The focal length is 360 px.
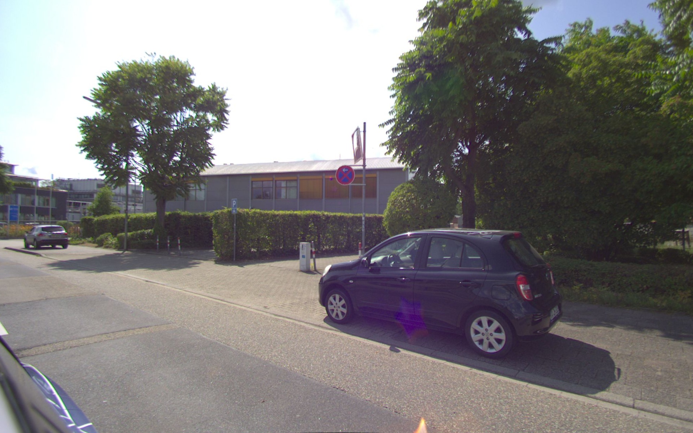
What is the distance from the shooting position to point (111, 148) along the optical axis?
2002 cm

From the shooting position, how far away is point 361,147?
10391mm

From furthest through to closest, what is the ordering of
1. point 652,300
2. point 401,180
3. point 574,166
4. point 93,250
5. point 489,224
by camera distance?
point 401,180 → point 93,250 → point 489,224 → point 574,166 → point 652,300

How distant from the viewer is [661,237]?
27.2 ft

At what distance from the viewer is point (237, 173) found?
40.1m

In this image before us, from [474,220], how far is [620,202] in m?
4.02

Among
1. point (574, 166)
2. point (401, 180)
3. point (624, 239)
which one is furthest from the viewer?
point (401, 180)

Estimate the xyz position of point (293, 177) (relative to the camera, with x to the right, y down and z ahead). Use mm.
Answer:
(-4882, -3811, 37216)

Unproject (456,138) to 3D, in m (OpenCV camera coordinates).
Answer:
(3.44, -2.24, 10.79)

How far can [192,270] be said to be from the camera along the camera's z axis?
14239 millimetres

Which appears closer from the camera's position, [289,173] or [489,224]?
[489,224]

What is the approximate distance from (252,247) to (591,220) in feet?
40.9

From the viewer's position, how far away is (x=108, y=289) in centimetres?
994

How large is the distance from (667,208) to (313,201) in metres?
30.1

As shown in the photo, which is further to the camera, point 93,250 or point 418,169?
point 93,250

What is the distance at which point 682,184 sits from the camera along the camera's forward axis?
293 inches

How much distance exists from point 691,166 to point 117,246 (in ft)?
88.1

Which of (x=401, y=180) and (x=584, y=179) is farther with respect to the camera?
(x=401, y=180)

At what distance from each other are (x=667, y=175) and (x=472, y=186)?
523cm

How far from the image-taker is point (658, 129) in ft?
24.8

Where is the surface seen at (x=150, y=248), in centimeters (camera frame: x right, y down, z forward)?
(-1153, 196, 2180)

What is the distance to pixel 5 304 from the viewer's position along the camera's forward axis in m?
7.74

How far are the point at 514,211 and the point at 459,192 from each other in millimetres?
2544
